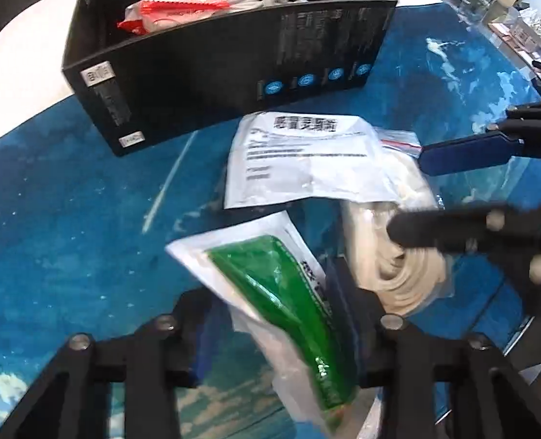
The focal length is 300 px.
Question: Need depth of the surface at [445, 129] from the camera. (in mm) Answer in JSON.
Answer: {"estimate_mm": 175}

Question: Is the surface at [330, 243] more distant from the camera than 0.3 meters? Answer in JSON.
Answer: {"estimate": false}

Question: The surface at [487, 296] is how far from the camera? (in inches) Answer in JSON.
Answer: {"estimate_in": 5.2}

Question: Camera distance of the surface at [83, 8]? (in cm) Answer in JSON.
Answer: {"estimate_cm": 11.4}

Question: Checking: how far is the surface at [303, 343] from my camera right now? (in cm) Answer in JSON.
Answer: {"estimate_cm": 9.2}

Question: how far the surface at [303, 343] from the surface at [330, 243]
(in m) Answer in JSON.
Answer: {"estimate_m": 0.060}

